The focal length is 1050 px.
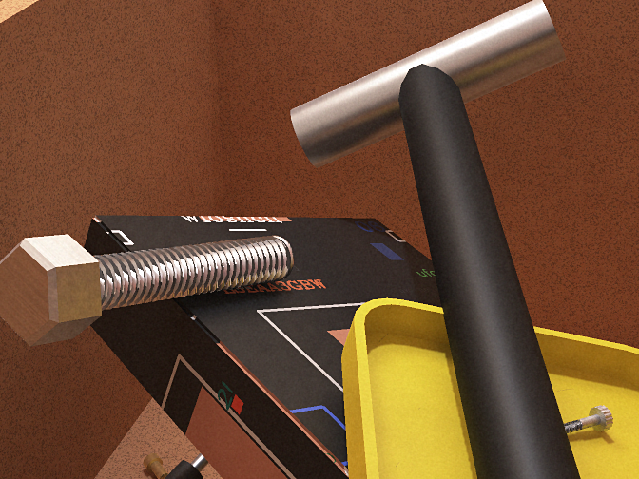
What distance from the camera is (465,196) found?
1.117ft

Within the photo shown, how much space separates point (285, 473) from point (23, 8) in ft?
0.61

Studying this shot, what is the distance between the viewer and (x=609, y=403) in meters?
0.31

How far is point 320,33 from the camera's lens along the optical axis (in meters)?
0.50

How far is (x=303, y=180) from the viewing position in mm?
543

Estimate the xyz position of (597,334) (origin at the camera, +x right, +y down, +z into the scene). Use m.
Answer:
(0.141, 0.048, 0.533)

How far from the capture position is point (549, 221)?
50.9cm

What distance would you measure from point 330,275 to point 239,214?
19.5cm

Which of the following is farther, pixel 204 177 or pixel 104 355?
pixel 204 177

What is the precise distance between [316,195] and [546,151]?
0.12 meters

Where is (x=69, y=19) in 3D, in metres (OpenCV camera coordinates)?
(-0.091, -0.081, 0.389)

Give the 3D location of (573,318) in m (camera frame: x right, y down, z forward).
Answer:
(0.129, 0.040, 0.533)

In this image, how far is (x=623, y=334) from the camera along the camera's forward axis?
20.78 inches

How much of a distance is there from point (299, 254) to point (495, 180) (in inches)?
6.06

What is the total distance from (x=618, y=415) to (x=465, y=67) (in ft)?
0.53

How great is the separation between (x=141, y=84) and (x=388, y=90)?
4.28 inches

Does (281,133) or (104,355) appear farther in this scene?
(281,133)

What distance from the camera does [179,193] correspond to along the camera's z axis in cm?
50.9

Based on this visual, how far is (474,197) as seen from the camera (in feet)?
1.12

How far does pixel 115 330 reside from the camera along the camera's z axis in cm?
35.0
